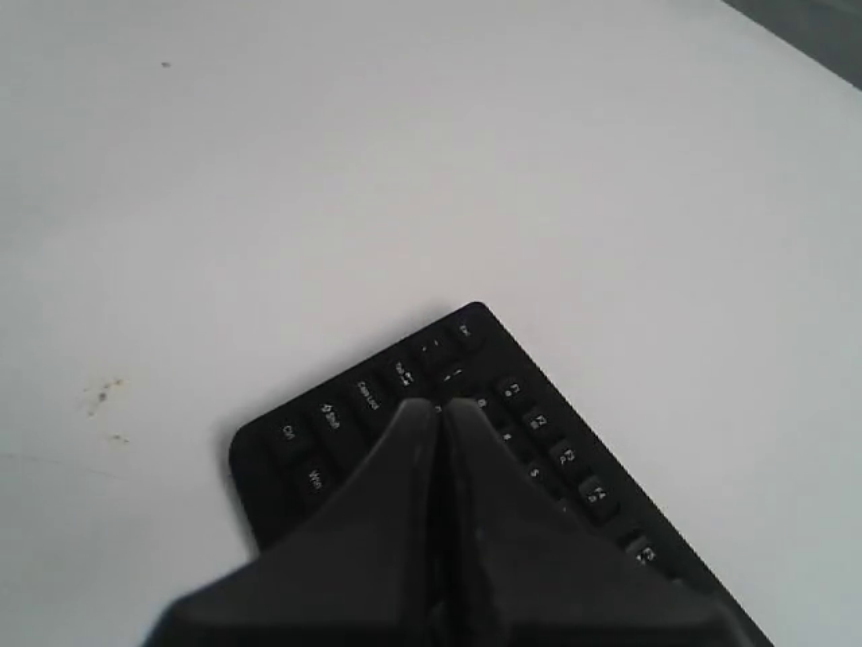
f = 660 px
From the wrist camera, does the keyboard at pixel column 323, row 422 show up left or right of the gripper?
Left.

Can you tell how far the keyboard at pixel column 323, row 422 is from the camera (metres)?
~0.294 m.

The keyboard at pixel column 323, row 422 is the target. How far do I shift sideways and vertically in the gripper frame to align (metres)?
Left by 0.047 m, down by 0.082 m.

